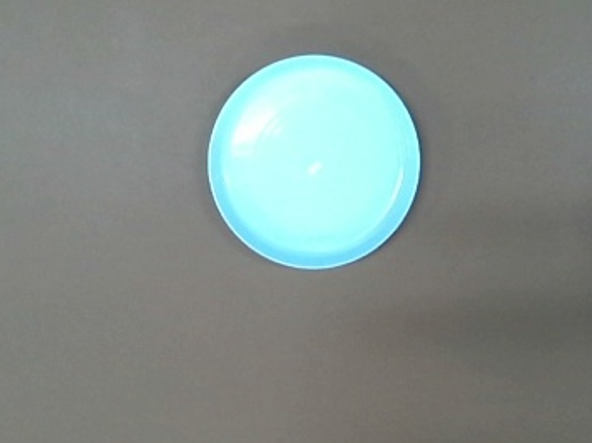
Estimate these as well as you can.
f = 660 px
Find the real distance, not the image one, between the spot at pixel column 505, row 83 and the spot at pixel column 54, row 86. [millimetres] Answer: 404 millimetres
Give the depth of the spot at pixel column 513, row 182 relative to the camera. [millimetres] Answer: 584 millimetres
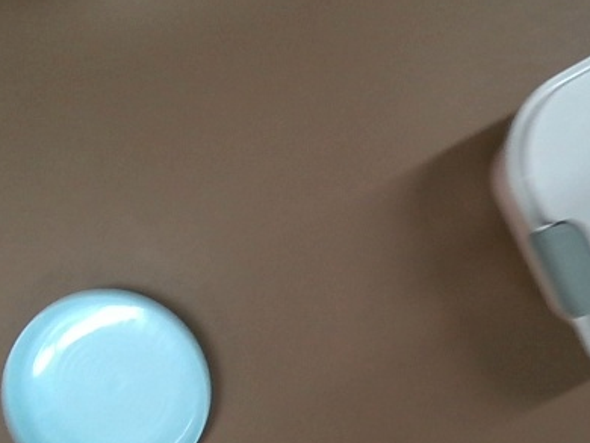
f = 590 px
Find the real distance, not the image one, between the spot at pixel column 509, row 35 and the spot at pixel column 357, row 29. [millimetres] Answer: 138 millimetres
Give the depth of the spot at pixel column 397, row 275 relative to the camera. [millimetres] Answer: 538 millimetres
